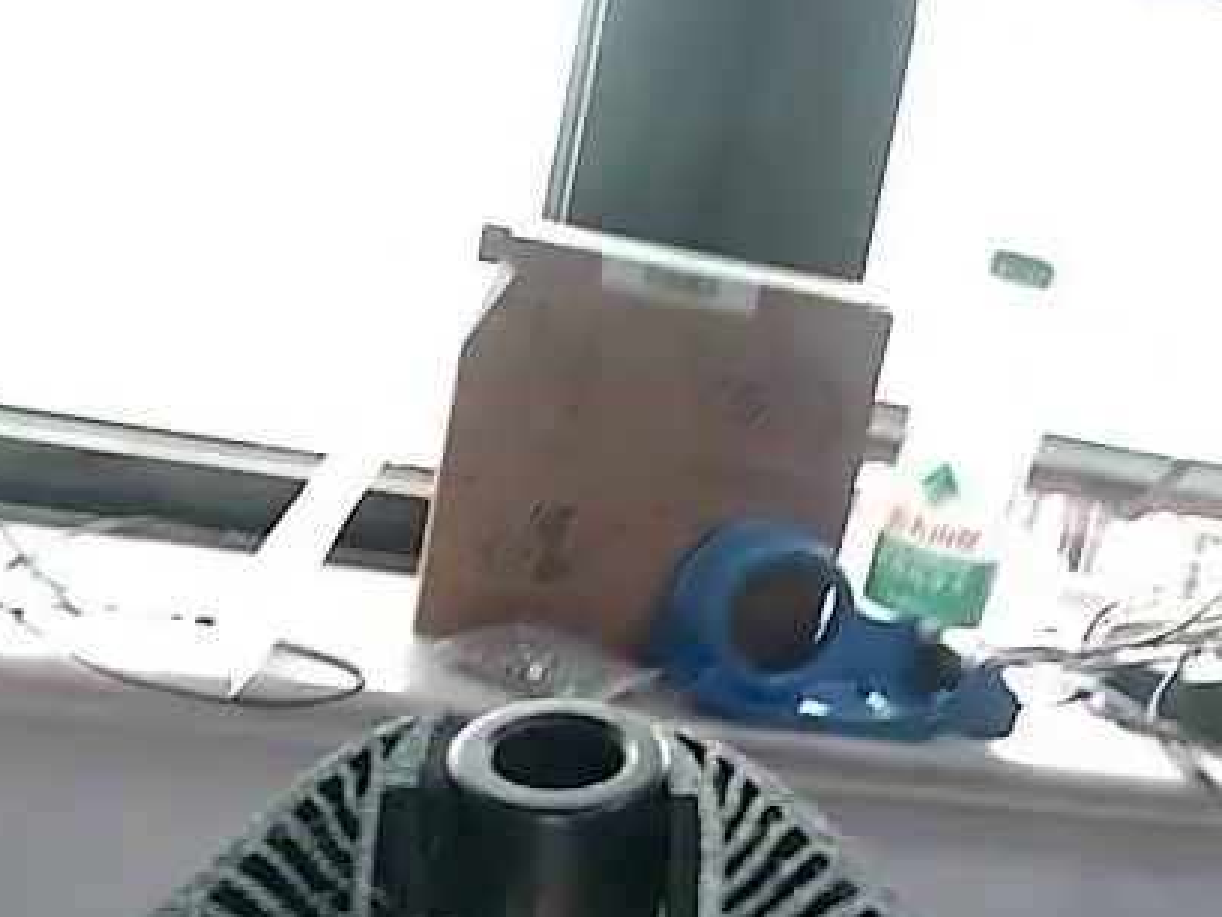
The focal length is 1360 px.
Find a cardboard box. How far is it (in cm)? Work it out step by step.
Position in the image: (651, 397)
Opposite edges: (450, 421), (849, 500)
Apparent span = sqrt((849 - 450)**2 + (500 - 421)**2) = 407 px
Actual span ~ 20.0 cm
Depth = focal length * actual span / apparent span = 1360 * 20.0 / 407 = 66.8 cm
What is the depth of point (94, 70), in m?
0.818
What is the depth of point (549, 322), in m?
0.618
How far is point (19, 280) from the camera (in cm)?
84.5
